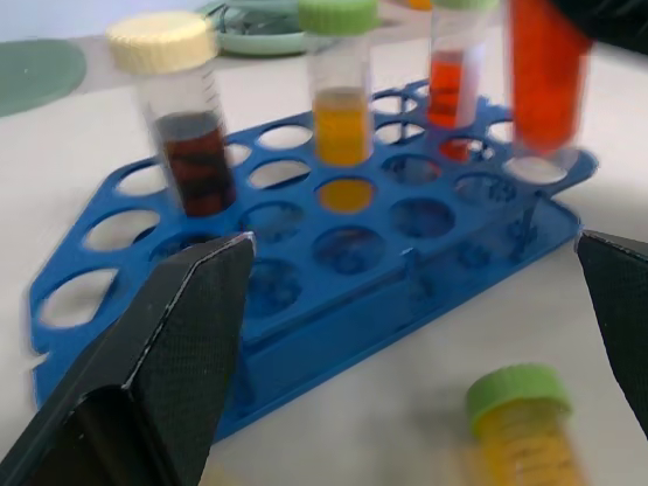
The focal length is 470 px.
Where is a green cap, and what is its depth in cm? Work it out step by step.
Pixel: (335, 9)
Opposite edges: (299, 10), (376, 10)
Span in the image = 376 − 299 = 77 px
Real span ≈ 3.1 cm
Distance from the camera = focal length × real span ÷ span in the image = 470 × 3.1 ÷ 77 = 18.9 cm
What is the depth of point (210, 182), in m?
0.189
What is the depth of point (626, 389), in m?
0.083
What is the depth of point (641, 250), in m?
0.081
